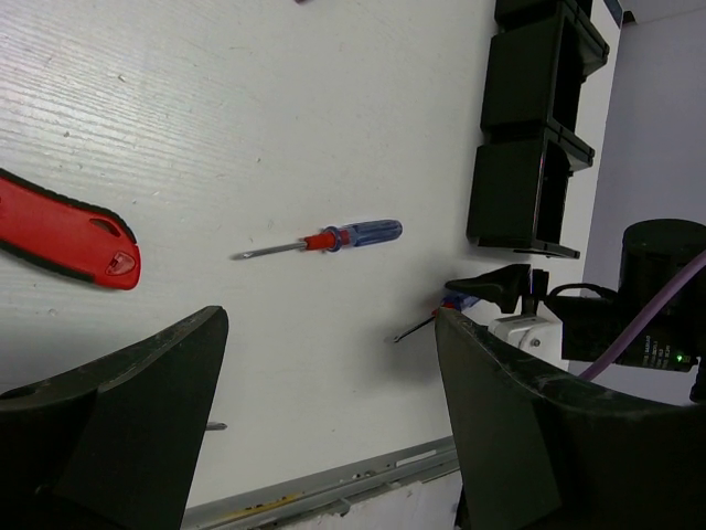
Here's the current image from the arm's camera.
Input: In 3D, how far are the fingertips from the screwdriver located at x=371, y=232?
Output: 8.7 inches
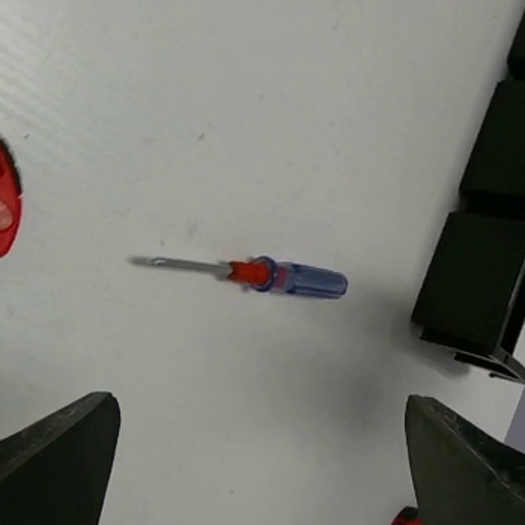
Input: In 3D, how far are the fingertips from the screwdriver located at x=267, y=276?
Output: 7.4 inches
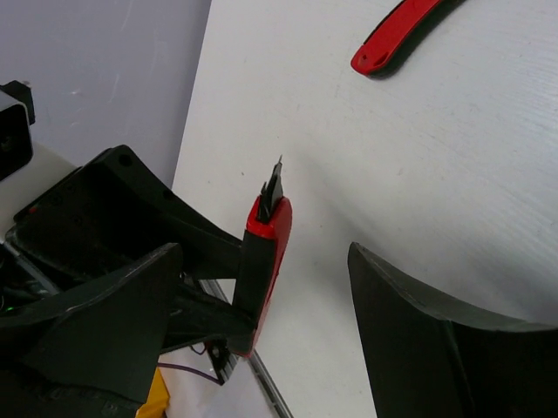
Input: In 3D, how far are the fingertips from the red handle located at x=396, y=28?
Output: 9.6 inches
